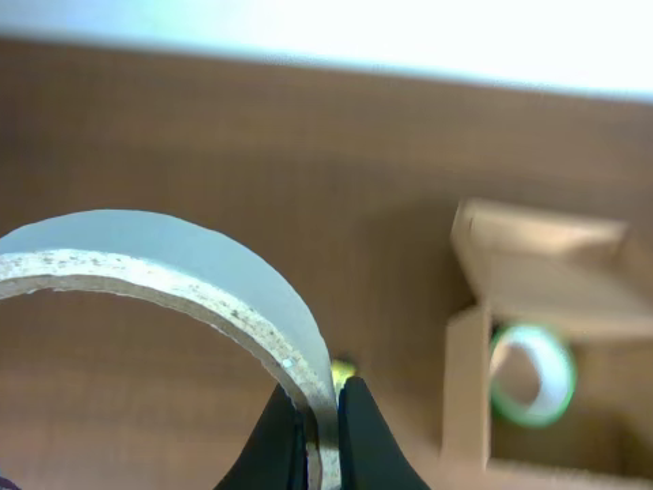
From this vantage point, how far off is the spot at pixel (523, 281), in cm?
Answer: 44.3 cm.
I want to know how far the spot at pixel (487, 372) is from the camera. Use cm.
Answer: 37.5 cm.
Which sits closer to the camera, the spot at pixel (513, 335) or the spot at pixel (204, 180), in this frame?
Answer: The spot at pixel (513, 335).
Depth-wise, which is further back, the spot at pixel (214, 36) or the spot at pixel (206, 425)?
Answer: The spot at pixel (214, 36).
